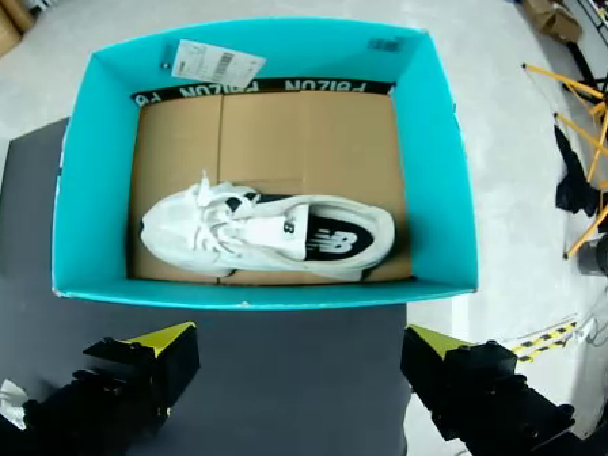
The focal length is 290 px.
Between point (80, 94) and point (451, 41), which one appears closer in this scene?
point (80, 94)

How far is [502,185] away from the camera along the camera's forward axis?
1.214 m

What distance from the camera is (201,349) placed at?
0.347 meters

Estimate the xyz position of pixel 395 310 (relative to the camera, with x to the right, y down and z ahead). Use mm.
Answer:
(124, 111, 364)

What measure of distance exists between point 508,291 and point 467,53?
4.573 ft

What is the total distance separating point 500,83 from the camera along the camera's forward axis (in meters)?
1.296

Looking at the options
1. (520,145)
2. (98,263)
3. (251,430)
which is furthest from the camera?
(520,145)

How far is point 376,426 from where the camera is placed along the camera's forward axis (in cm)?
34.1

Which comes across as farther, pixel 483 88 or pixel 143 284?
pixel 483 88

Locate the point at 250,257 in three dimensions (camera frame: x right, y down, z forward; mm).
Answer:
(-50, 27, 264)

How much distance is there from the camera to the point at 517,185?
121.7 cm

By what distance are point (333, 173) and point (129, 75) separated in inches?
12.38

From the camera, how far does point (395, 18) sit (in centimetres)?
132.5

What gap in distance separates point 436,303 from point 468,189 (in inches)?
42.21

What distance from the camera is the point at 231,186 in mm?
328

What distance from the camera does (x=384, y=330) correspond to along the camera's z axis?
360 millimetres

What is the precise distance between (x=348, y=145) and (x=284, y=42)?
0.539ft
